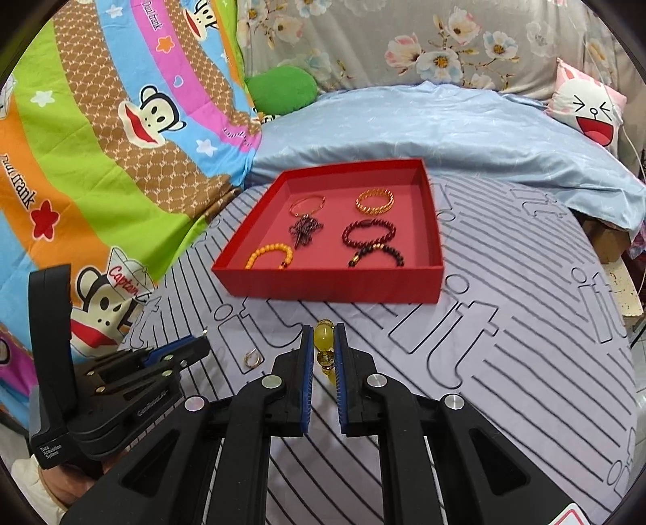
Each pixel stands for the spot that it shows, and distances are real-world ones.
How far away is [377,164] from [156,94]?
0.609 meters

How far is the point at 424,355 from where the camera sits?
7.55 inches

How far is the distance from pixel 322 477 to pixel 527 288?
261mm

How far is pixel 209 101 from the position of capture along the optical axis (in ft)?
1.906

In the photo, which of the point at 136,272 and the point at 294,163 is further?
the point at 294,163

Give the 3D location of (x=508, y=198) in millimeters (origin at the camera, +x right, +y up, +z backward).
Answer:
(287, 115, -301)

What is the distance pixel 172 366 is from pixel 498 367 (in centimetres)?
25.1

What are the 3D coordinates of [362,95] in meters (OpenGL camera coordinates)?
(0.168, 0.768, -0.885)

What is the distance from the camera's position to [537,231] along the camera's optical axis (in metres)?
0.242

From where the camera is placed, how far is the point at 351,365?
0.089 m

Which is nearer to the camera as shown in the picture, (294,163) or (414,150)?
(414,150)

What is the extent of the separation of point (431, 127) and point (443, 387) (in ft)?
1.822

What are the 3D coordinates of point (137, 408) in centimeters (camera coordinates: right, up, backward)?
(-9.7, -7.1, -8.8)

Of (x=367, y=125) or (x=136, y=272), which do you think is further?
(x=367, y=125)

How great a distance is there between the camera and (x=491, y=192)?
320mm

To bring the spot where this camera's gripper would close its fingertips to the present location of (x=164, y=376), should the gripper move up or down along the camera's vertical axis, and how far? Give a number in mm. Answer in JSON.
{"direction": "down", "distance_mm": 26}

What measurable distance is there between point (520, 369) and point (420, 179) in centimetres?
30.6

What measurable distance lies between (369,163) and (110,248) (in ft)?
1.581

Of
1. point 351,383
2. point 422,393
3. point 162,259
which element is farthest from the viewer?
point 162,259

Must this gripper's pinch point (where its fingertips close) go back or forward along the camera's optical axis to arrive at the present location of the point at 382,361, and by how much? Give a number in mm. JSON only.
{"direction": "forward", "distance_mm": 70}

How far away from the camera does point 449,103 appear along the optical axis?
0.664 metres

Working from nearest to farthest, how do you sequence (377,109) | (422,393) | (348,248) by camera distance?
(422,393), (348,248), (377,109)

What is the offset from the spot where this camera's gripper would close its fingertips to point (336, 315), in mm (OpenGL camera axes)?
(10, -6, -113)

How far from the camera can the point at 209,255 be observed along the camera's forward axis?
0.372 meters

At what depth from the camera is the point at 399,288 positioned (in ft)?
0.704

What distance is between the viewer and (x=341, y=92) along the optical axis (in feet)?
3.239

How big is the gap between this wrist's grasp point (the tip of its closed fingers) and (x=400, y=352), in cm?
10.1
